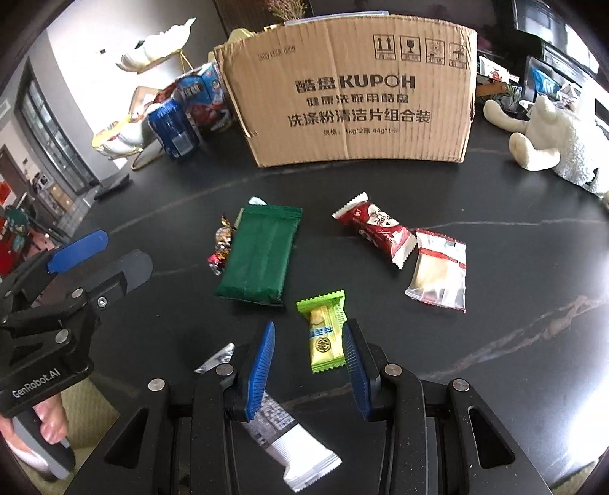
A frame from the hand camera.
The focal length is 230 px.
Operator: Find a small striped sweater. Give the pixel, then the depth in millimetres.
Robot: I don't see a small striped sweater.
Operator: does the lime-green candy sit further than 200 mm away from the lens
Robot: no
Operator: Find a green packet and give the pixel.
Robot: (261, 255)
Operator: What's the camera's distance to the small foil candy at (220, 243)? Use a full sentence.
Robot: The z-distance from the camera to the small foil candy at (220, 243) is 186 mm.
